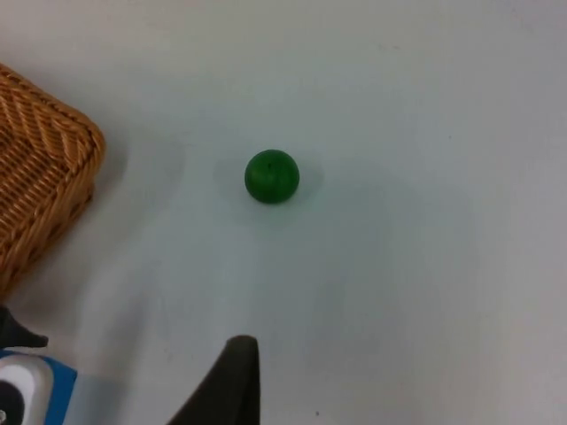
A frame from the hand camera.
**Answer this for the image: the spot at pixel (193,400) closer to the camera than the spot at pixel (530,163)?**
Yes

